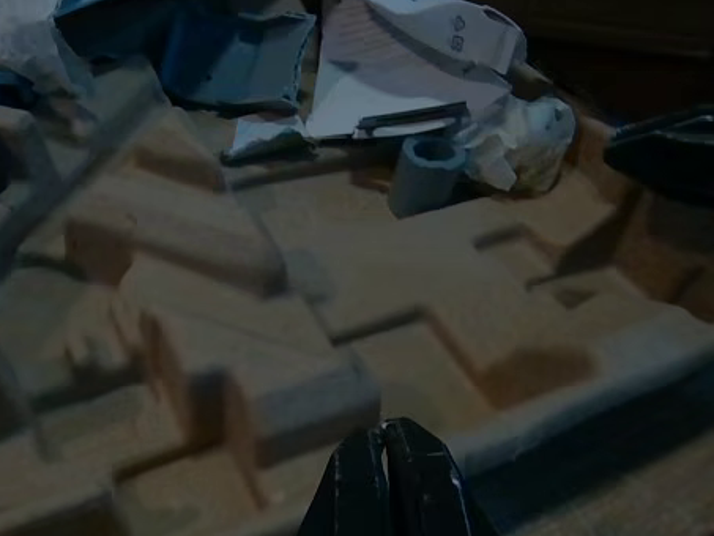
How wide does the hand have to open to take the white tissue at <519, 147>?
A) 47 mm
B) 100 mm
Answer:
A
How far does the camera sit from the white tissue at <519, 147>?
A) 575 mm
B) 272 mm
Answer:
B
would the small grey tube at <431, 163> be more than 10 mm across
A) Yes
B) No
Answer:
A
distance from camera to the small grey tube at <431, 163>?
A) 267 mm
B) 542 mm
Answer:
A
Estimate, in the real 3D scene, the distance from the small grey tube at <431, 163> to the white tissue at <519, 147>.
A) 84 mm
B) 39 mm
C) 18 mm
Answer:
B
